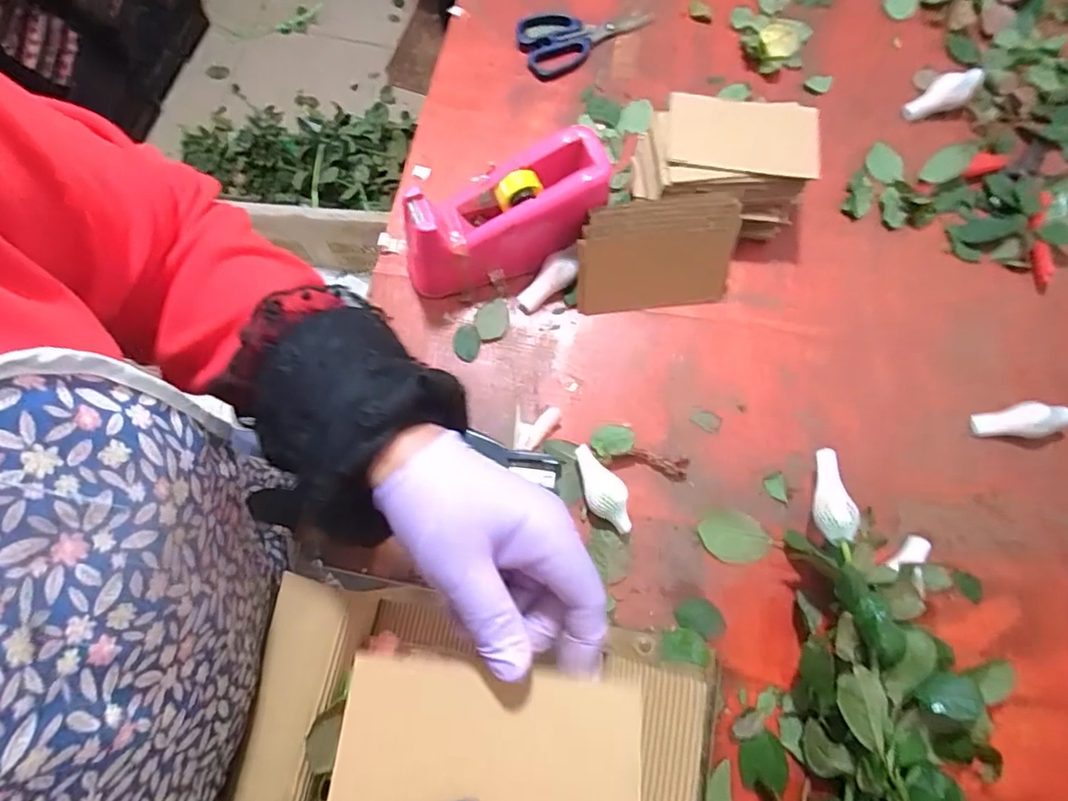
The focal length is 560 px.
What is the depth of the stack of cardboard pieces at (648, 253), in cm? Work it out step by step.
Edges: (577, 253), (738, 237)
True size ~ 15.7 cm
Size in the image = sqrt((738 - 577)**2 + (253 - 237)**2) = 162 px
Depth = focal length * true size / size in the image = 560 * 15.7 / 162 = 54.3 cm
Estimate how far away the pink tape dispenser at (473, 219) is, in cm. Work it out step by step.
Edges: (406, 260), (612, 176)
True size ~ 21.5 cm
Size in the image = sqrt((612 - 406)**2 + (260 - 176)**2) = 222 px
Depth = focal length * true size / size in the image = 560 * 21.5 / 222 = 54.2 cm
